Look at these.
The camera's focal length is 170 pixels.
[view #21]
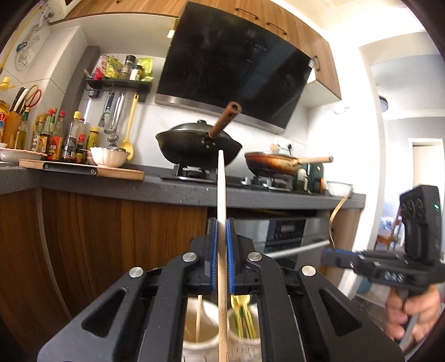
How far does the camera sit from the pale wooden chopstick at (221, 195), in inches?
5.5 inches or so.

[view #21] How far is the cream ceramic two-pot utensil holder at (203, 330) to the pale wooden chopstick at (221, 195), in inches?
~7.3 inches

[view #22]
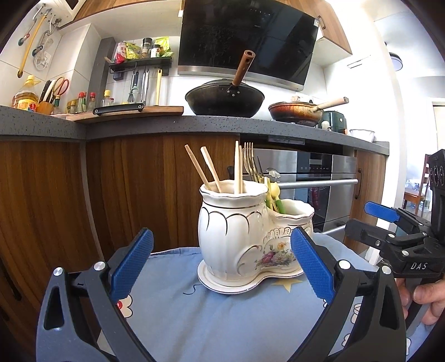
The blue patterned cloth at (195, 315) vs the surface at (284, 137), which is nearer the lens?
Looks like the blue patterned cloth at (195, 315).

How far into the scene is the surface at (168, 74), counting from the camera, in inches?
I'd estimate 34.9 inches.

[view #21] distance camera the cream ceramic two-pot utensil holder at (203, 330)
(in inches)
I'd say 6.4 inches.

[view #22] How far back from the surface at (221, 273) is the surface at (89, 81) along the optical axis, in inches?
My estimate is 19.2 inches.

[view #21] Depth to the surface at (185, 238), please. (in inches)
Close to 16.5 inches.

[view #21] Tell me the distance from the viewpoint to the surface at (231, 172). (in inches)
I'd say 43.2 inches.

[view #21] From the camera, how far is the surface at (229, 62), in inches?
30.8 inches.

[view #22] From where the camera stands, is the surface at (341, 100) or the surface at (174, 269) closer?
Pretty sure it's the surface at (174, 269).

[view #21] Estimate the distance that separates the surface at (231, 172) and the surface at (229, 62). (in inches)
Roughly 26.7 inches.

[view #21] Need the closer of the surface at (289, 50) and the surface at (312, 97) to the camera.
That would be the surface at (289, 50).

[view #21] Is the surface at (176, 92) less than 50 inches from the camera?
yep

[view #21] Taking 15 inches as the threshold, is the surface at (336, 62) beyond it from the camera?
yep

